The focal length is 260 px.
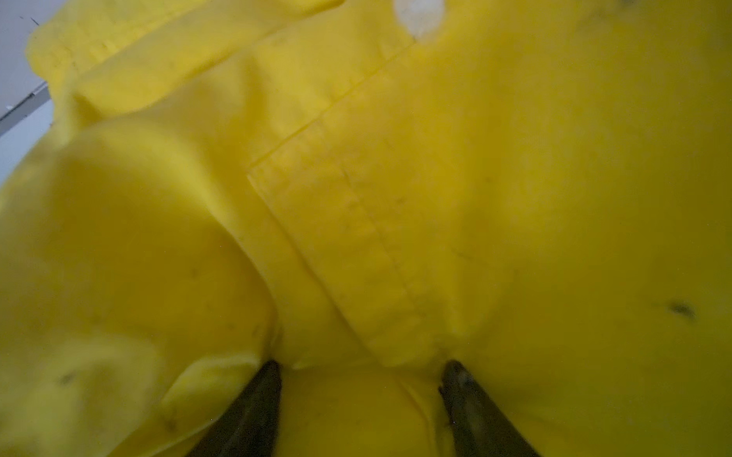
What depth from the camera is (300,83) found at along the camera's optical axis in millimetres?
80

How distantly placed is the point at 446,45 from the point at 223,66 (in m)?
0.07

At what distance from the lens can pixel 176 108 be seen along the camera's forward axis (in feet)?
0.24

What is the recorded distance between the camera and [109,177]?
6.9 cm

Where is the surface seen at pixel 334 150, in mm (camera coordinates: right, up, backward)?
(-10, 23, -81)

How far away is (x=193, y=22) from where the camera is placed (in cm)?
8.8

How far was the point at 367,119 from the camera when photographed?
82 millimetres

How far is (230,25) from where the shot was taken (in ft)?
0.28

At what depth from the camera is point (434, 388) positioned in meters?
0.10

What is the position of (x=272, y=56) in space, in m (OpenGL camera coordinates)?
(-0.029, 0.050, -0.080)

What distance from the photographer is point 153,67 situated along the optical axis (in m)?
0.09

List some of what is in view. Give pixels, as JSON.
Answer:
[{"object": "stitched hem", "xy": [355, 222]}]

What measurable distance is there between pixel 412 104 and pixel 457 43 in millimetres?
23

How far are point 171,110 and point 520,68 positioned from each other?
0.350 feet

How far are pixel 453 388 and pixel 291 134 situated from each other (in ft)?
0.30
